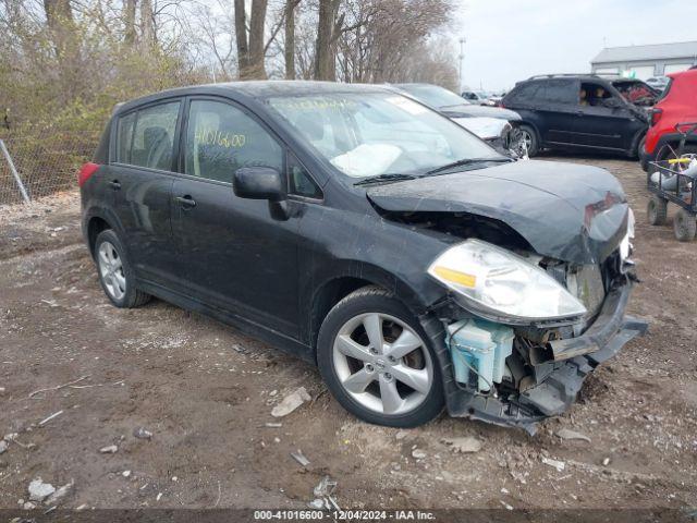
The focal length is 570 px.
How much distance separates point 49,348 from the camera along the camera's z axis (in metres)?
4.20

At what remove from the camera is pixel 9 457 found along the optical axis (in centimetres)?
292

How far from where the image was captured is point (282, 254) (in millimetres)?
3209

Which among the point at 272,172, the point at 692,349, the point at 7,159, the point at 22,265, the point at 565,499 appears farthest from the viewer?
the point at 7,159

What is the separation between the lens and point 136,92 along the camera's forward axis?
459 inches

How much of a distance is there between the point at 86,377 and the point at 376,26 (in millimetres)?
31780

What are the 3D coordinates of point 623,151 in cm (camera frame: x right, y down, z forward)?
(565, -225, 1168)

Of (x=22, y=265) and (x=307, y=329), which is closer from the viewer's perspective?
(x=307, y=329)

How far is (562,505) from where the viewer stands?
96.5 inches

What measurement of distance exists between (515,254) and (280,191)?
1.27 m

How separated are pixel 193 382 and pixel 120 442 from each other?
67 centimetres

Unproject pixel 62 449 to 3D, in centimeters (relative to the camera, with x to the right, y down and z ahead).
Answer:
(-149, 98, 296)

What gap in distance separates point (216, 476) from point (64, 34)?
1091 centimetres

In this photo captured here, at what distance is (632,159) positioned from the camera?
12188 mm

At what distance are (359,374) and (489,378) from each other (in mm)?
709

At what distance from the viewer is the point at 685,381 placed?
3361mm

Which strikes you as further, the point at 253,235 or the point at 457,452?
the point at 253,235

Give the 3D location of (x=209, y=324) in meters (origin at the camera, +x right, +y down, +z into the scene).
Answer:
(-1.10, 0.50, 4.50)

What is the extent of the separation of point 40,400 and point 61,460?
2.44 feet

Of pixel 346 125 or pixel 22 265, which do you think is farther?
pixel 22 265

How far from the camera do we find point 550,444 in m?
2.84

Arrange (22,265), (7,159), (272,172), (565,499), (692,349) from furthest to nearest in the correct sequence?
(7,159) → (22,265) → (692,349) → (272,172) → (565,499)

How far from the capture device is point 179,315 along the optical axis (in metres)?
4.71
